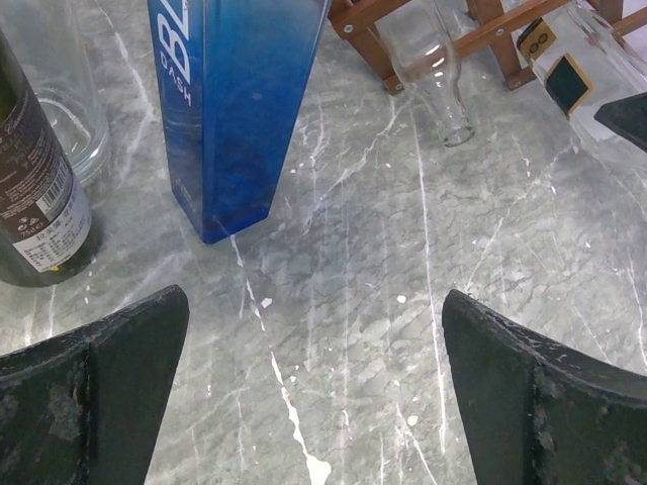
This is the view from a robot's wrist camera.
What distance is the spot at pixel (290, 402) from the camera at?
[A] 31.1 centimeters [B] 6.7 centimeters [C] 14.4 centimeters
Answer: [A] 31.1 centimeters
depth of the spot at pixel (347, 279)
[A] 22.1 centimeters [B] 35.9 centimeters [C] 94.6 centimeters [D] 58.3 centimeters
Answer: [B] 35.9 centimeters
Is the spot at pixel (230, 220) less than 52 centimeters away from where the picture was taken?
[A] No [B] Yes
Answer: [B] Yes
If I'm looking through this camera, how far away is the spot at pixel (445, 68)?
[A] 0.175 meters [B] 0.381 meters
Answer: [B] 0.381 meters
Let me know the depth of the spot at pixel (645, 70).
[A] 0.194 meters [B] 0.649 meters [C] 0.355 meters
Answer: [C] 0.355 meters
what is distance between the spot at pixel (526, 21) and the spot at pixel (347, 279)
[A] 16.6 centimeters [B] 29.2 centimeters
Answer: [B] 29.2 centimeters
